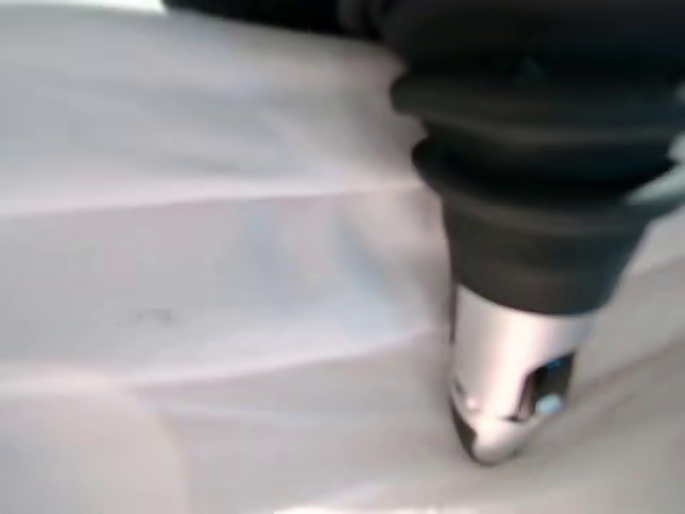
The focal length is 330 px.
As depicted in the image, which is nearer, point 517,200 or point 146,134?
point 517,200

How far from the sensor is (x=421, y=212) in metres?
0.083

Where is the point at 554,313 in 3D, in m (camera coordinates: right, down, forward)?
(0.039, 0.007, 0.063)

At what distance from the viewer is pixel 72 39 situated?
121mm

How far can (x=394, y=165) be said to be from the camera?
0.276ft

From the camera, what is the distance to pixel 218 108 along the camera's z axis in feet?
0.368

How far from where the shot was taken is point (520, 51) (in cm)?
4.5

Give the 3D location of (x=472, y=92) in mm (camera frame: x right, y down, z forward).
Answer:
(19, -28, 51)

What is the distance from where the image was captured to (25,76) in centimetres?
7.0

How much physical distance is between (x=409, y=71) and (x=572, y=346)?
6.3 centimetres

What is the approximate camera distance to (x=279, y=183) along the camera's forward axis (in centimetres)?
8.4

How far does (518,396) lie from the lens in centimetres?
7.3

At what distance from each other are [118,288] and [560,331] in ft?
0.312

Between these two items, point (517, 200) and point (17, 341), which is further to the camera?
point (17, 341)

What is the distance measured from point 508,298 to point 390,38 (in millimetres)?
58

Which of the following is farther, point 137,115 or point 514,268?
point 137,115

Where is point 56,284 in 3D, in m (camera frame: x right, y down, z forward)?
(-0.065, 0.002, 0.075)

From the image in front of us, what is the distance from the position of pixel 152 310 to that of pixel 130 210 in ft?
0.077

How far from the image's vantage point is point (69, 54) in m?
0.123

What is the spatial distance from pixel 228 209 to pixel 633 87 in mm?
77
